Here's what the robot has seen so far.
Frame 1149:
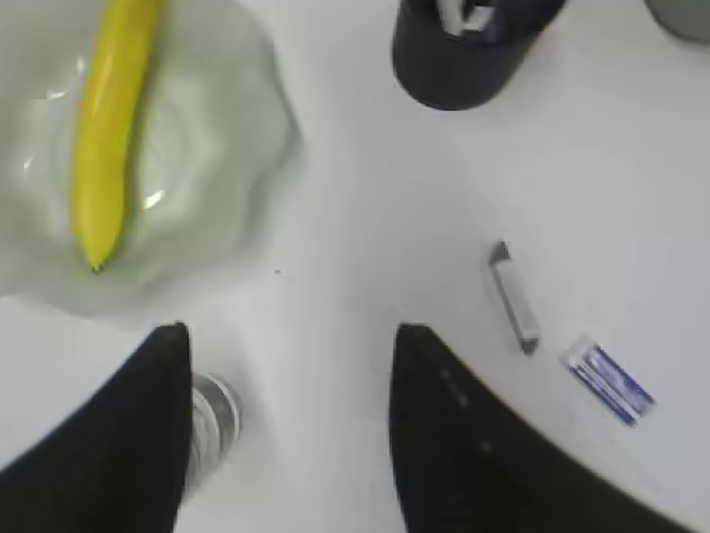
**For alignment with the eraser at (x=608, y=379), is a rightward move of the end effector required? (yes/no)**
yes

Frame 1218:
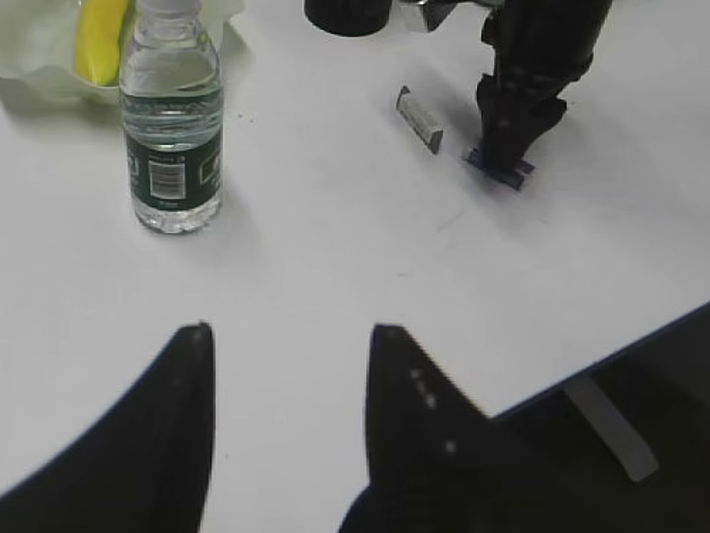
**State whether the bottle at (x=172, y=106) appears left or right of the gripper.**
left

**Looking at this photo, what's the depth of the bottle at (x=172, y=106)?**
0.375 m

